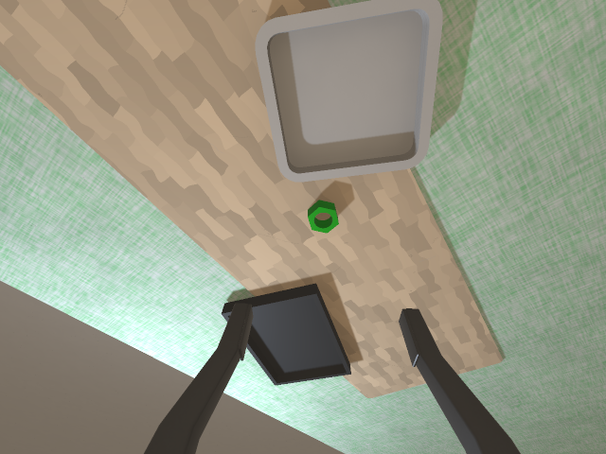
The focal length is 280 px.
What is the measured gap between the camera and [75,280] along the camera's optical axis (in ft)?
1.06

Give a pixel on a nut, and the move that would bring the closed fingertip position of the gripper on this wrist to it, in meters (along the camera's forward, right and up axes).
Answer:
(323, 223), offset (0.115, 0.007, 0.048)

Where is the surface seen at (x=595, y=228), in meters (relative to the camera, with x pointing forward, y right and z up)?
(0.267, 0.284, -0.001)

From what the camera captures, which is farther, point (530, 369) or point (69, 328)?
point (69, 328)

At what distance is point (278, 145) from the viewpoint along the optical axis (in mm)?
210

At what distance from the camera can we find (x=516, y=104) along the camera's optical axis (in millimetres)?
208

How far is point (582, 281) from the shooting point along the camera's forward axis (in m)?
0.31

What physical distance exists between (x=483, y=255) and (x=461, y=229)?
0.05 meters

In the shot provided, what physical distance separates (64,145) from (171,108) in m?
0.10

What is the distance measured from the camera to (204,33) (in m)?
0.18

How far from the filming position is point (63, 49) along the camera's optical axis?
7.56 inches

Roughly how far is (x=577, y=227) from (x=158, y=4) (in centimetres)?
39.7

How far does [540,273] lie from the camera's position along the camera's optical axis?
301 millimetres

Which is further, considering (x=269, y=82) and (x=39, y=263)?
(x=39, y=263)

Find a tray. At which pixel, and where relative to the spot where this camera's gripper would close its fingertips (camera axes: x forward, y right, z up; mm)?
[350,87], offset (53, 22, 146)

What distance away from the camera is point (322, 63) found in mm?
191

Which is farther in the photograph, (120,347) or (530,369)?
(120,347)

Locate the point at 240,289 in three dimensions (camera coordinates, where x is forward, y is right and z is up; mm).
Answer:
(326, -75, -75)

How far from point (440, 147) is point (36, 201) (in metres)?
0.37
